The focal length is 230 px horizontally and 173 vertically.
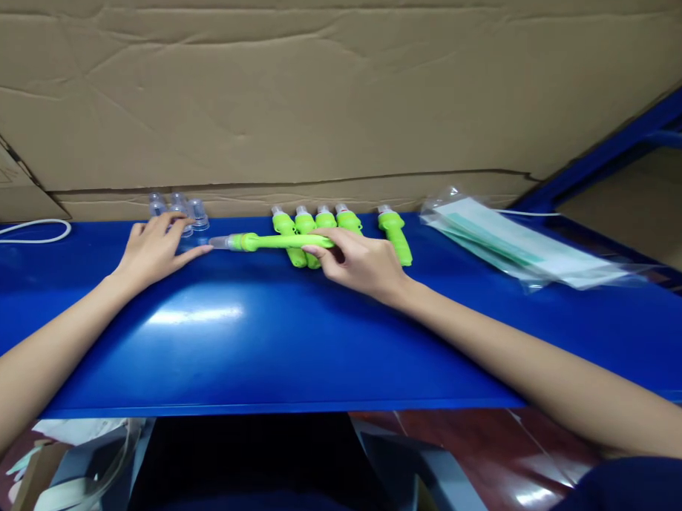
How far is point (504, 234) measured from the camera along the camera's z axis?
0.526m

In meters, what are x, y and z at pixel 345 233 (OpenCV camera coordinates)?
(0.004, -0.031, 0.289)

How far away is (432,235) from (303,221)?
23.7 centimetres

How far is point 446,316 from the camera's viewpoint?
31.3cm

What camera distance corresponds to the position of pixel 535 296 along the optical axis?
1.531 ft

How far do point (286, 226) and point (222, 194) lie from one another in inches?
5.54

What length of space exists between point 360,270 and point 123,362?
0.285 m

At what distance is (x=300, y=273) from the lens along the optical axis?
0.368 m

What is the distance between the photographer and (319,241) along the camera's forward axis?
296mm

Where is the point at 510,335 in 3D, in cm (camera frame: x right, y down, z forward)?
(14.2, 10.0, 31.9)

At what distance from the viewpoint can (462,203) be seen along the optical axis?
0.565 m

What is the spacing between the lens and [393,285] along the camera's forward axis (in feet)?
0.993

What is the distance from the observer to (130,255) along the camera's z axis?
215 millimetres

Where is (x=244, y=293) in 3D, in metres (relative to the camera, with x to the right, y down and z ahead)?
(-0.120, 0.070, 0.304)

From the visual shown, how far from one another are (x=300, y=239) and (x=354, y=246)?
6.2cm

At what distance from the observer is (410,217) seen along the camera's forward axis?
1.861 feet

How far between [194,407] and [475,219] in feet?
1.812

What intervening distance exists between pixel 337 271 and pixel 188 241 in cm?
30.4
